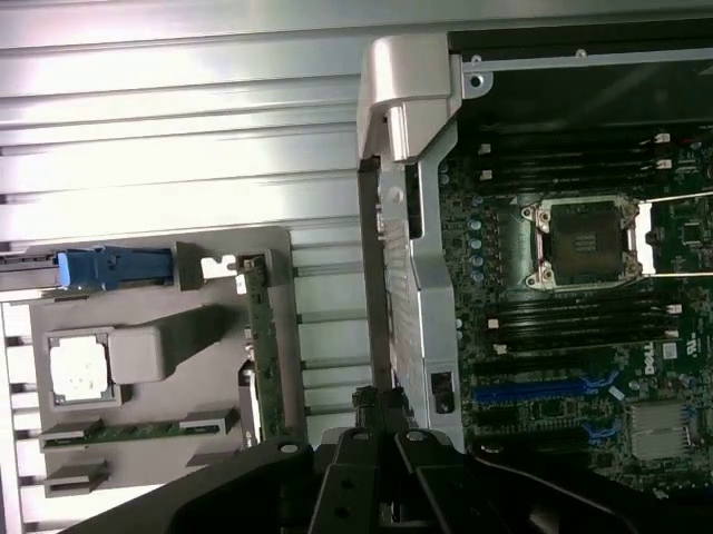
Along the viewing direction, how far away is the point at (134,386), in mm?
Around 364 mm
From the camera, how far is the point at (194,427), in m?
Around 0.345 m
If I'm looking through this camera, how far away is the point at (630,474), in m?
Around 0.363 m
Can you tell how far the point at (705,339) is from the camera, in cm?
Around 36.2 cm
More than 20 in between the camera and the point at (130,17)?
No
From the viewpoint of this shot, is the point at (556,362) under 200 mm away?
No
